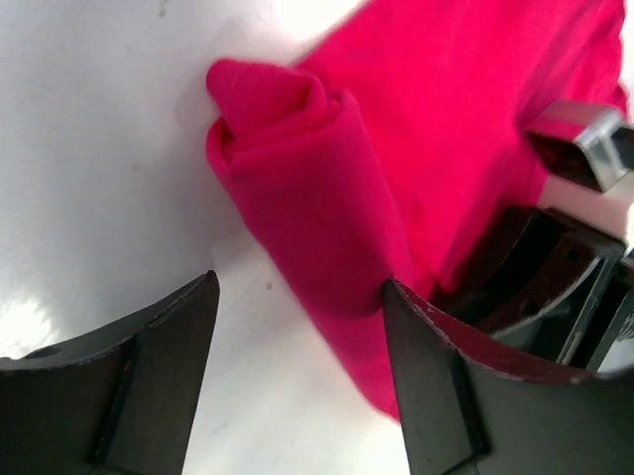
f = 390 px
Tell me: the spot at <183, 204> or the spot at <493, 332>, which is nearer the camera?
The spot at <183, 204>
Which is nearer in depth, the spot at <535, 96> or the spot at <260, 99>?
The spot at <260, 99>
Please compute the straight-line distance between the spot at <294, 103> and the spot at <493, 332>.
15.5 centimeters
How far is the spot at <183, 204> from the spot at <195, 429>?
11.1 centimeters
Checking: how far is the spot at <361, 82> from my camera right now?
15.8 centimeters
